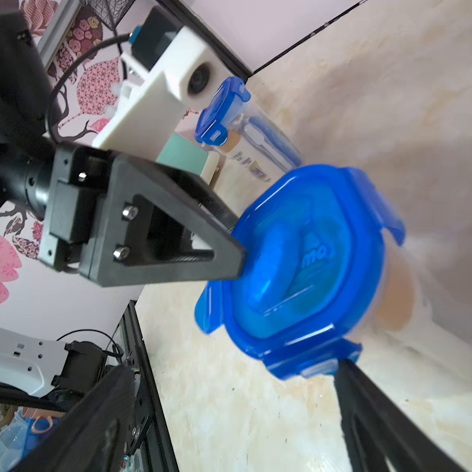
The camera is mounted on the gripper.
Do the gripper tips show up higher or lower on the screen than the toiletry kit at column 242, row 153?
lower

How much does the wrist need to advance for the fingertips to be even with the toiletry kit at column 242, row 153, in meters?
0.294 meters

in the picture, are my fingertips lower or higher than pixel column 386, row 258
lower

